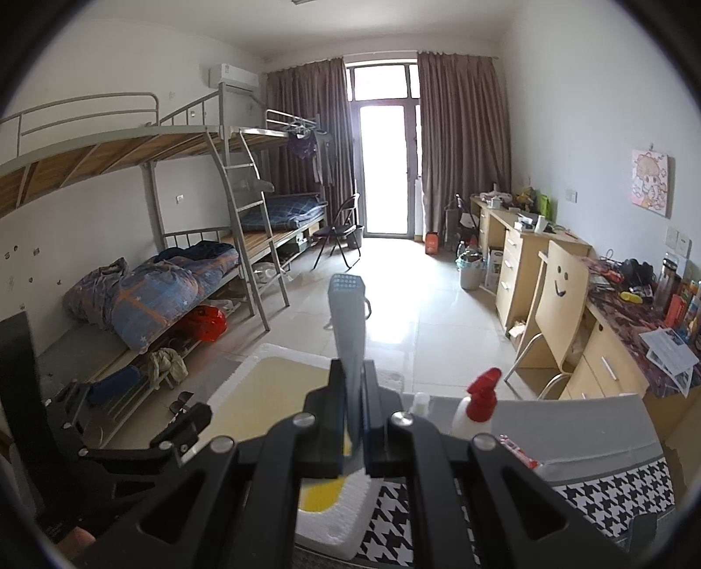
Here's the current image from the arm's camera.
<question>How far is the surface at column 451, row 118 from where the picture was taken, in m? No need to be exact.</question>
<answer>Around 2.65 m.</answer>
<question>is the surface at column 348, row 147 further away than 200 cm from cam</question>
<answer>yes</answer>
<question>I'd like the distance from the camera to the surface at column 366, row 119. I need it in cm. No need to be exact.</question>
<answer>About 308 cm from the camera.</answer>
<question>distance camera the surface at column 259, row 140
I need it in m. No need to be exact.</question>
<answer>Roughly 2.18 m.</answer>
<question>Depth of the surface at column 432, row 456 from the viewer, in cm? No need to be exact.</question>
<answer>Around 6 cm.</answer>
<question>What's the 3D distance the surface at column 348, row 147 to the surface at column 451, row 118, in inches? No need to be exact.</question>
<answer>roughly 55 in</answer>
